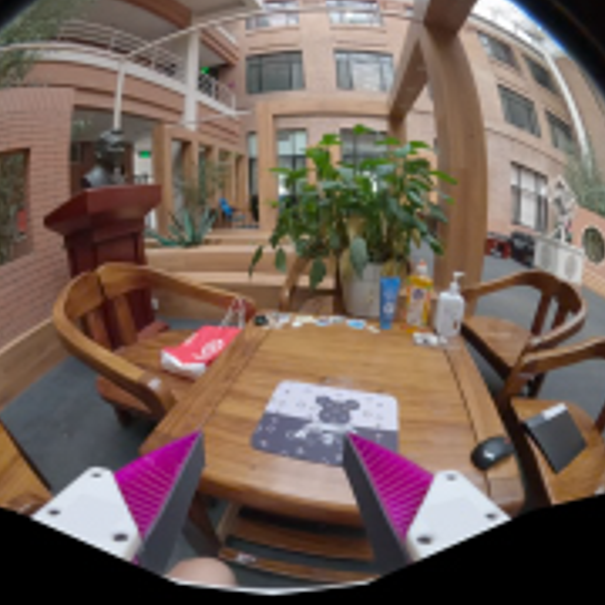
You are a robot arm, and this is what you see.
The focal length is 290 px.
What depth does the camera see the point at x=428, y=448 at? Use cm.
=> About 43.9cm.
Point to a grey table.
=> No grey table in this image.
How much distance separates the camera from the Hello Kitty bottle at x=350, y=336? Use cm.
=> Not found.
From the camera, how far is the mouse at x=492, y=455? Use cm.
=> About 37.3cm.
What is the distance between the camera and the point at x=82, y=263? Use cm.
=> About 134.7cm.
